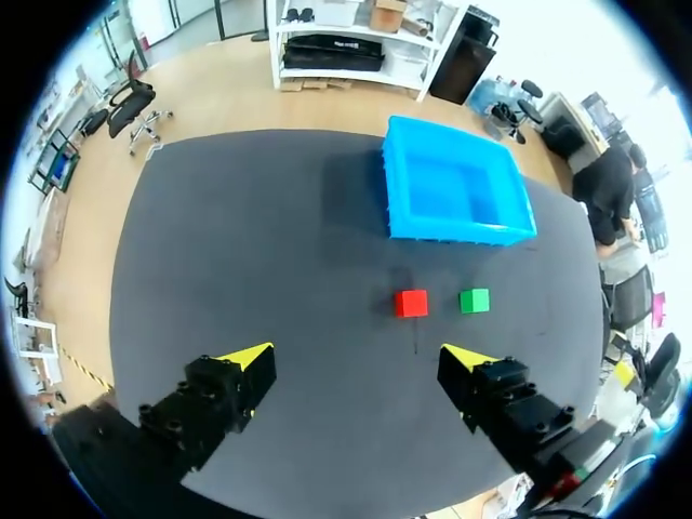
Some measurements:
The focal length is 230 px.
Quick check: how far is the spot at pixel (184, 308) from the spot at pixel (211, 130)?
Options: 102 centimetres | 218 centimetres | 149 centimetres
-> 149 centimetres
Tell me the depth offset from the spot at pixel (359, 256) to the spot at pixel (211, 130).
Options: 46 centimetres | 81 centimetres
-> 81 centimetres
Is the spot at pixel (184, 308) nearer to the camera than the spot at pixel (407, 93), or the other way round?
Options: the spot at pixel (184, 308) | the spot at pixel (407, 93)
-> the spot at pixel (184, 308)
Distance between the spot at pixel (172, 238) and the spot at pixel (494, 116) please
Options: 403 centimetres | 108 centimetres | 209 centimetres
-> 209 centimetres
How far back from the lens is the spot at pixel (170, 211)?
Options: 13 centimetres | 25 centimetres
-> 25 centimetres
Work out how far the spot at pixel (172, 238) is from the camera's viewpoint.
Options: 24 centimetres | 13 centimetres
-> 24 centimetres
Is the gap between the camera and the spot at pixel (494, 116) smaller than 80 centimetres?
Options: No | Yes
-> No
